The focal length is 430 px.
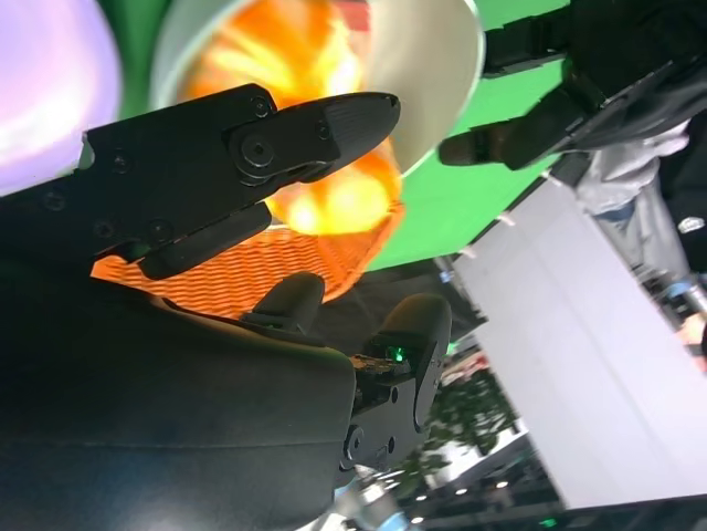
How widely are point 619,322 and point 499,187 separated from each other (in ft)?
6.429

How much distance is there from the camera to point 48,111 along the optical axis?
253 mm

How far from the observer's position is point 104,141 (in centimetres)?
6.2

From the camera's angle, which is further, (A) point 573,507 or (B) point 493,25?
(A) point 573,507

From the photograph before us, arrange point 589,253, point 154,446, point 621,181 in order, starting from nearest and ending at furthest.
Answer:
point 154,446
point 621,181
point 589,253

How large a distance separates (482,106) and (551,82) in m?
0.096

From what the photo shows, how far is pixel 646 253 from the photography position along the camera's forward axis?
843 mm

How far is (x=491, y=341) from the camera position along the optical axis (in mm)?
2851

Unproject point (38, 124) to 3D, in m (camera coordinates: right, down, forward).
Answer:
(-0.196, -0.086, 0.259)

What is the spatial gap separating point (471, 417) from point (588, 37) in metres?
4.687

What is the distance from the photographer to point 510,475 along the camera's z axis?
16.374 feet

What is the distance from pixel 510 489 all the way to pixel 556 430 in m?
3.036

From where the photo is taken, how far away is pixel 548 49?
246 millimetres

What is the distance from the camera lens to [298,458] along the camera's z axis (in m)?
0.069

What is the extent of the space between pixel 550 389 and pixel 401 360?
2.758 m

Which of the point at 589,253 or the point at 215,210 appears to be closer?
the point at 215,210

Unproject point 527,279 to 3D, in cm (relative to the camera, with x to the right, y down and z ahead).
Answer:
(102.7, 8.9, 261.4)

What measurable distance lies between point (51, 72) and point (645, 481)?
278.0 centimetres

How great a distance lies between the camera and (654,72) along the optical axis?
197mm

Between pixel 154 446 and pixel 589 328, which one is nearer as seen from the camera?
pixel 154 446

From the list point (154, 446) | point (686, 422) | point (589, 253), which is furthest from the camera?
point (589, 253)

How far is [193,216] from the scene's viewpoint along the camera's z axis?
0.072 meters

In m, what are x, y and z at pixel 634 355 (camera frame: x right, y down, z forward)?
(1.404, 0.463, 2.165)
